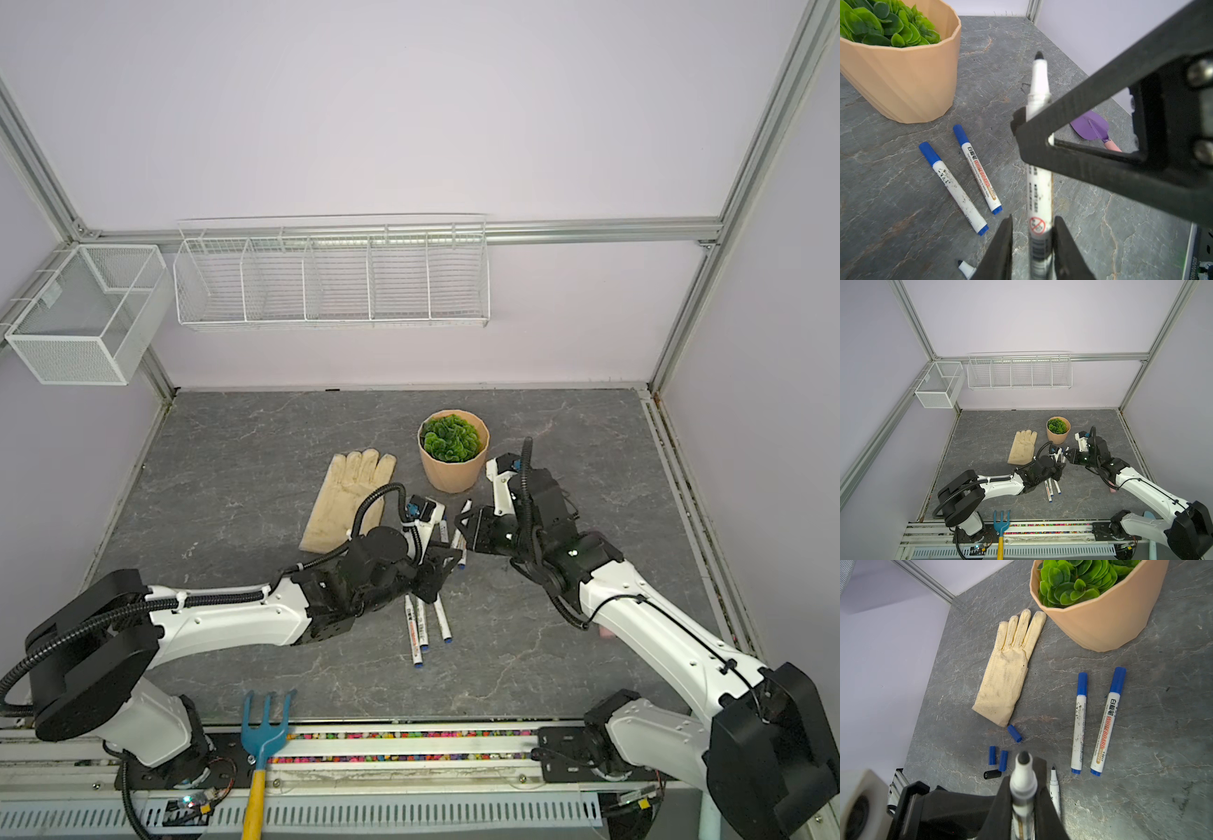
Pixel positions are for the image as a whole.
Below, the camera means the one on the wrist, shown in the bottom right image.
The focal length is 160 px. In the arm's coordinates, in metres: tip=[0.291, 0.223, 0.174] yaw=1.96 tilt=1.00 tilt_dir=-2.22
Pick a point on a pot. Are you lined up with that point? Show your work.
Pot: pixel (1098, 623)
Spot straight below the gripper: (1090, 768)
Offset right in the picture ≈ 0.048 m
Offset up in the picture ≈ 0.136 m
Picture right, in the arm's axes = (cos(yaw), sin(yaw)) = (cos(1.96), sin(1.96)) = (-0.379, 0.925)
Picture up, in the arm's axes = (-sin(yaw), cos(yaw)) = (-0.925, -0.379)
Move = offset right * picture right + offset up * picture up = 0.048 * (-0.379, 0.925) + 0.136 * (-0.925, -0.379) = (-0.144, -0.007) m
Target = tip + move = (0.291, 0.223) + (-0.144, -0.007) = (0.147, 0.216) m
Distance to move = sqrt((-0.144)^2 + (-0.007)^2) = 0.144 m
Lined up (within 0.02 m)? 0.144 >= 0.02, so no
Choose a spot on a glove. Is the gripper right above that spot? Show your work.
Glove: pixel (1005, 674)
Spot straight below the gripper: (1090, 768)
Offset right in the picture ≈ -0.155 m
Offset up in the picture ≈ 0.174 m
Picture right, in the arm's axes = (cos(yaw), sin(yaw)) = (cos(1.96), sin(1.96)) = (-0.379, 0.925)
Picture up, in the arm's axes = (-sin(yaw), cos(yaw)) = (-0.925, -0.379)
Move = offset right * picture right + offset up * picture up = -0.155 * (-0.379, 0.925) + 0.174 * (-0.925, -0.379) = (-0.102, -0.209) m
Target = tip + move = (0.291, 0.223) + (-0.102, -0.209) = (0.189, 0.014) m
Distance to move = sqrt((-0.102)^2 + (-0.209)^2) = 0.233 m
Lined up (within 0.02 m)? 0.233 >= 0.02, so no
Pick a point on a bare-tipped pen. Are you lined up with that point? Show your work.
Bare-tipped pen: pixel (1055, 790)
Spot straight below the gripper: (1090, 768)
Offset right in the picture ≈ -0.053 m
Offset up in the picture ≈ -0.030 m
Picture right, in the arm's axes = (cos(yaw), sin(yaw)) = (cos(1.96), sin(1.96)) = (-0.379, 0.925)
Picture up, in the arm's axes = (-sin(yaw), cos(yaw)) = (-0.925, -0.379)
Move = offset right * picture right + offset up * picture up = -0.053 * (-0.379, 0.925) + (-0.030) * (-0.925, -0.379) = (0.048, -0.038) m
Target = tip + move = (0.291, 0.223) + (0.048, -0.038) = (0.339, 0.185) m
Distance to move = sqrt(0.048^2 + (-0.038)^2) = 0.061 m
Lined up (within 0.02 m)? 0.061 >= 0.02, so no
